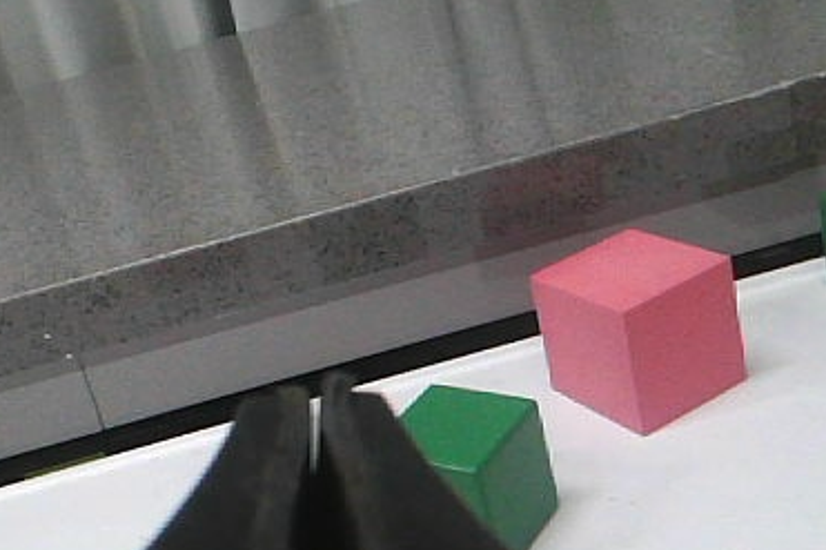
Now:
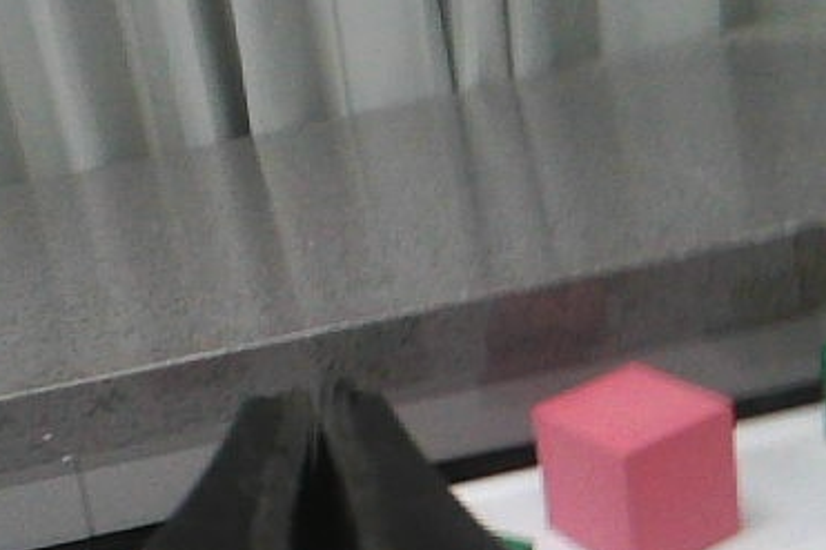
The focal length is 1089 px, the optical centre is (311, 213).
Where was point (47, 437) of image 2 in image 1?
[48, 336]
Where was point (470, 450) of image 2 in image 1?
[472, 322]
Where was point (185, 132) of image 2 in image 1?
[170, 35]
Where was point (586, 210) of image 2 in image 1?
[579, 81]
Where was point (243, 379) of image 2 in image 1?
[238, 268]
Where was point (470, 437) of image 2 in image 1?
[471, 313]
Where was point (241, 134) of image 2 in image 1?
[227, 33]
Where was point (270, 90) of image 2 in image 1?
out of view
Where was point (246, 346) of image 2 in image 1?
[240, 234]
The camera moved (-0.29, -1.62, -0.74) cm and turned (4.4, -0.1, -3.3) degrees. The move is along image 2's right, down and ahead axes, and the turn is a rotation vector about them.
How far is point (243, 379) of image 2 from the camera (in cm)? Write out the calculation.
Match in image 1: (238, 268)
Lens distortion: small
Without the rotation = (238, 268) rotated by (-4.4, 0.1, 3.3) degrees = (234, 348)
Parallax in y = 348 - 379 = -31 px
Pixels from centre = 348 - 213 = 135 px
Depth = (focal length * move down - pixels from centre * move ahead) / parallax = (1089 * (-1.62) - 135 * (-0.74)) / (-31) = (-1764.18 - (-99.9)) / (-31) = -1664.28 / (-31) = 53.7 cm
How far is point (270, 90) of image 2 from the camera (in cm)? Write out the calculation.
Match in image 1: out of view, so can't triangulate
Depth ~ 116.1 cm
